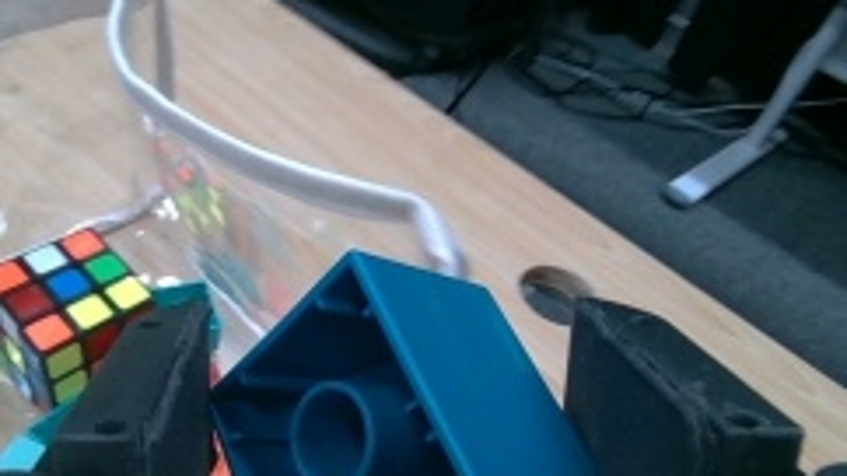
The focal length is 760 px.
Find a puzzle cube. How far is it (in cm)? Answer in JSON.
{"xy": [64, 292], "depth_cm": 32.5}
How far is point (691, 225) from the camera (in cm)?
163.0
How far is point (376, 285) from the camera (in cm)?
8.1
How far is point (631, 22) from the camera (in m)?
2.161
